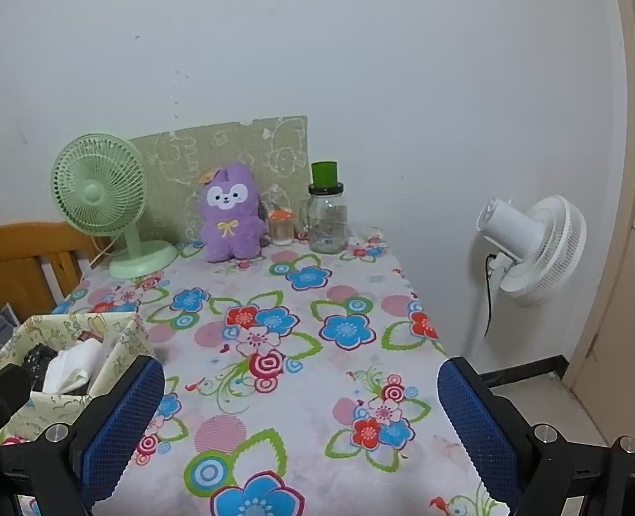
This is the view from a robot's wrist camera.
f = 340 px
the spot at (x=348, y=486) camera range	26.8 cm
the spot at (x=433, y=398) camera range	35.8 cm
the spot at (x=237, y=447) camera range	31.2 cm
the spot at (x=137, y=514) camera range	22.5 cm
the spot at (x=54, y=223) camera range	76.6 cm
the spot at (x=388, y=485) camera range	26.5 cm
